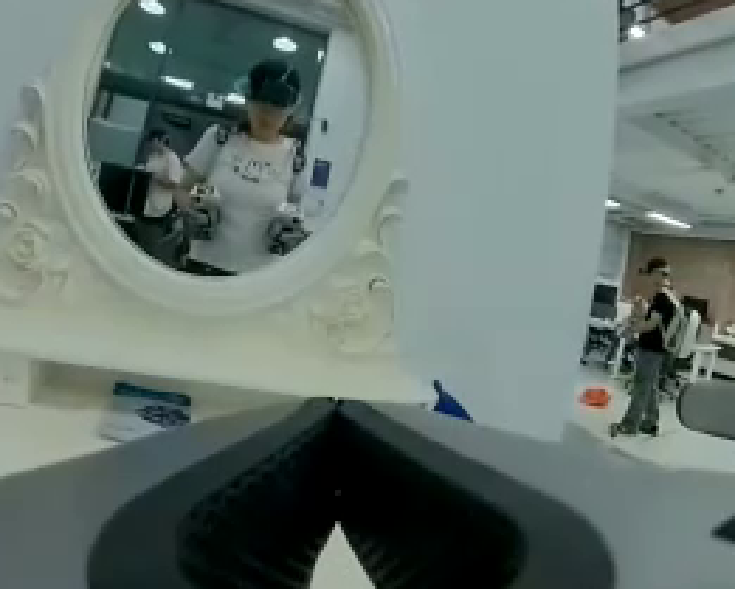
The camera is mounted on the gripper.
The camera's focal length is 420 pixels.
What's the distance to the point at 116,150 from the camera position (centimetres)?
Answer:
Close to 54.7 cm.
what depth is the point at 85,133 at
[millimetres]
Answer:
Somewhere near 513 mm.
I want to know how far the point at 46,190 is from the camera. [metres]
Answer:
The point at 46,190 sits about 0.490 m away.
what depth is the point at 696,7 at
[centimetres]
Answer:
It's roughly 254.8 cm from the lens.
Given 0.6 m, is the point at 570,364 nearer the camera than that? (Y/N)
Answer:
N
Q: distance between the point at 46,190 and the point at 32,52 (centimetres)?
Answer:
Best guess: 22.0 cm.
